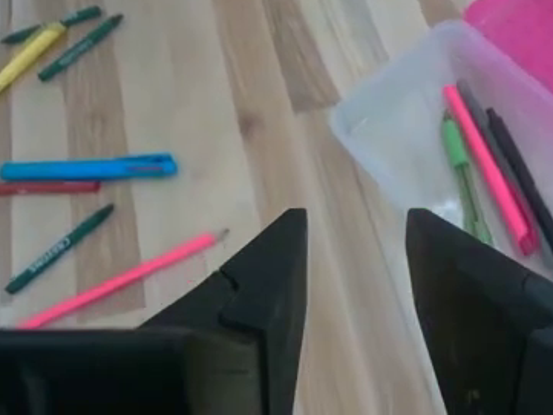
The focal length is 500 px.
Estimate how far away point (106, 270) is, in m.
0.345
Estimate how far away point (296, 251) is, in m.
0.084
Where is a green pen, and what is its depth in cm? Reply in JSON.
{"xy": [45, 261], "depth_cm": 34.5}
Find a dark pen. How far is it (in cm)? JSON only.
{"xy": [504, 140], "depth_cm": 36.1}
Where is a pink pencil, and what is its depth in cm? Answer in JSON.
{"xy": [206, 241], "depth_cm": 34.8}
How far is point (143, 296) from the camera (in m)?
0.337
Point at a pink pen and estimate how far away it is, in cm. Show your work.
Position in the image: (526, 238)
Edges: (444, 89), (532, 252)
Apparent size = sqrt((532 - 444)^2 + (252 - 89)^2) = 185 px
Physical size ≈ 13.3 cm
Depth = focal length * physical size / apparent size = 500 * 13.3 / 185 = 35.9 cm
